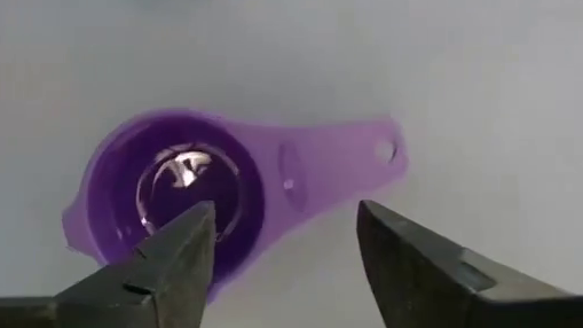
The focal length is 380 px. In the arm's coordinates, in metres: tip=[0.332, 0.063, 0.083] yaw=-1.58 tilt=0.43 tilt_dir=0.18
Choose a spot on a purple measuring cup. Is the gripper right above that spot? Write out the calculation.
Purple measuring cup: pixel (182, 157)
Spot straight below the gripper: (294, 207)
Offset right in the picture ≈ -0.052 m
Offset up in the picture ≈ 0.025 m
Picture right, in the arm's axes = (cos(yaw), sin(yaw)) = (cos(-1.58), sin(-1.58)) = (-0.009, -1.000)
Picture up, in the arm's axes = (-sin(yaw), cos(yaw)) = (1.000, -0.009)
Move = offset right × picture right + offset up × picture up = -0.052 × (-0.009, -1.000) + 0.025 × (1.000, -0.009) = (0.025, 0.052) m
Goal = tip + move = (0.332, 0.063) + (0.025, 0.052) = (0.357, 0.115) m
Distance to move = √(0.025² + 0.052²) = 0.058 m
Lined up (within 0.02 m)? 0.058 ≥ 0.02, so no
